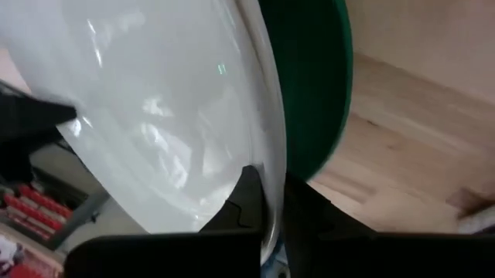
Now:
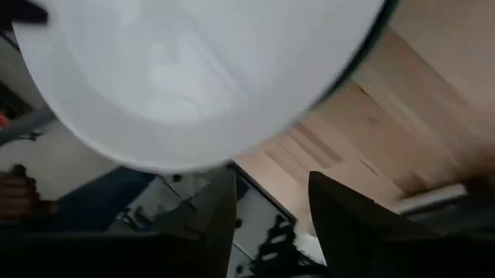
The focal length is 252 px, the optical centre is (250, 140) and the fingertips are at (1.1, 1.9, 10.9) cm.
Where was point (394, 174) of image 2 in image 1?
[444, 195]
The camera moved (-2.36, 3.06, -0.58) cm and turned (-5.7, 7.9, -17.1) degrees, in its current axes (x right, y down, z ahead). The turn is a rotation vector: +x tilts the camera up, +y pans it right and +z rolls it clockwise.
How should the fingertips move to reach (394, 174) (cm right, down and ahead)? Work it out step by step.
In image 1: (444, 195)
Lens distortion: small
Without the rotation = (444, 195) rotated by (5.7, -7.9, 17.1) degrees = (372, 210)
Parallax in y = 210 - 174 = 36 px
Pixels from centre = 210 - 140 = 70 px
Depth = (focal length * move down - pixels from centre * move ahead) / parallax = (252 * 3.06 - 70 * (-0.58)) / 36 = (771.12 - (-40.6)) / 36 = 811.72 / 36 = 22.5 cm
Right of the camera: about 13.0 cm
Down from the camera: about 3.2 cm
From the fingertips = (right, down, depth) - fingertips = (13.0, 3.2, 22.5) - (1.1, 1.9, 10.9) = (11.9, 1.3, 11.6) cm
Would closing now pinch that exact spot? no
